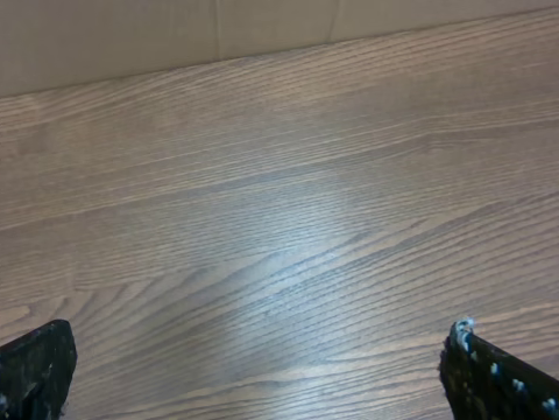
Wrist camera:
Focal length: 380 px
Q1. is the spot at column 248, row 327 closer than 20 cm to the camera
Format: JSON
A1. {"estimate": false}

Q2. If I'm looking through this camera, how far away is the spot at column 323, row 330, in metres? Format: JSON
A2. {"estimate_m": 0.401}

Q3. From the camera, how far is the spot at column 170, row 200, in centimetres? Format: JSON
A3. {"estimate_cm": 42.6}

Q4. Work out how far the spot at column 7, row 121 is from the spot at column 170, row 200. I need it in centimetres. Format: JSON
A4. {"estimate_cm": 22.3}

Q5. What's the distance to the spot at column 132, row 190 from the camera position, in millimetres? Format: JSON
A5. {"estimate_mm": 425}

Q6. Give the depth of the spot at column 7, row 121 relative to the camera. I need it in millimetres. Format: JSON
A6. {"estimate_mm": 436}

